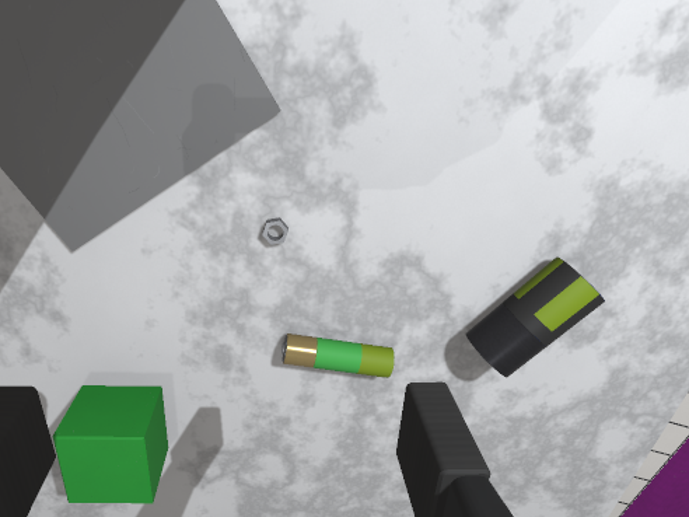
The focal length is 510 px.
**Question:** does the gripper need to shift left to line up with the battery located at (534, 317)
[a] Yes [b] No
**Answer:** [b]

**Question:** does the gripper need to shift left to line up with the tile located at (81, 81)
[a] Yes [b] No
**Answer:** [a]

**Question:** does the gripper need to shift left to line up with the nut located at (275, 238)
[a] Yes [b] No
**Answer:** [b]

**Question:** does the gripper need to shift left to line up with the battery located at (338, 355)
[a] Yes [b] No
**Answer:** [b]

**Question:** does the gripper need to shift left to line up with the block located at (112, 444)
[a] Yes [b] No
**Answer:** [a]

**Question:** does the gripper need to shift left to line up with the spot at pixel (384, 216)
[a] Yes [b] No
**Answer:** [b]

